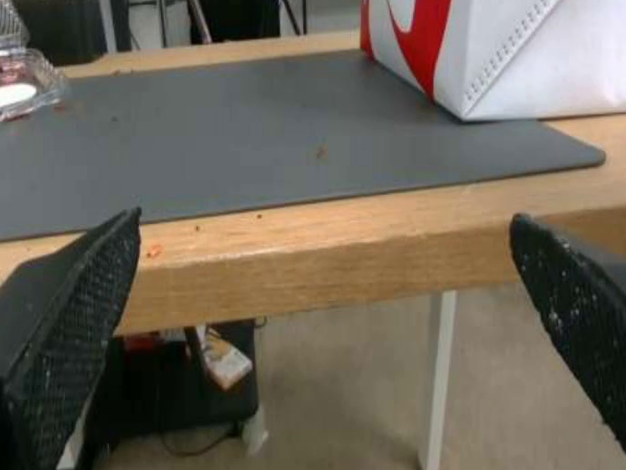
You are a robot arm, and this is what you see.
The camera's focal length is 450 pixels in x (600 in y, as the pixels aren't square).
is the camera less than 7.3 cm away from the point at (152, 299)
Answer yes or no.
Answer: no
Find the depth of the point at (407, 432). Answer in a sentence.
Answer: The image puts the point at (407, 432) at a depth of 117.0 cm.
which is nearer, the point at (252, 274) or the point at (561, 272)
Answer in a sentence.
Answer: Comparing how far the point at (252, 274) and the point at (561, 272) are from the camera, the nearer is the point at (561, 272).
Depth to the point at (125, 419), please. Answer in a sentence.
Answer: The point at (125, 419) sits 111.7 cm from the camera.
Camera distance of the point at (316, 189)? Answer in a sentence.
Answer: In camera coordinates, the point at (316, 189) has a depth of 20.6 cm.
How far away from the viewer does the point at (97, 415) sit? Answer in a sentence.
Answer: The range from the camera to the point at (97, 415) is 112.0 cm.
